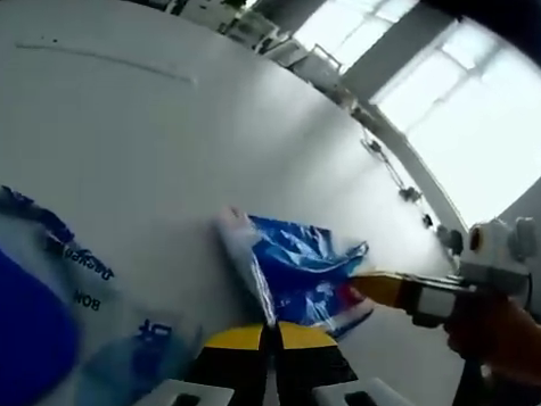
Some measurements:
Depth estimate for pixel [134, 108], please. In mm, please. Leave out the unit. -> 195
If you measured from the camera, would the thin white strip seen at [104, 58] or the small blue plastic packet seen at [300, 267] be closer? -> small blue plastic packet
Depth reading at the white table seen at [138, 157] in mm? Leave out the unit. -> 164
Depth estimate for pixel [311, 220], please. In mm, please. Leave out the unit. -> 258
Tell me which of pixel [138, 141] and pixel [417, 74] sits nearer to the lens. -> pixel [138, 141]
Could you tell me how far apart pixel [138, 141] and the small blue plastic packet seen at [300, 267] really are in mm? Leave out the unit. -> 160
From the camera, how far is pixel [272, 268] in mm? Leave out the unit. -> 143
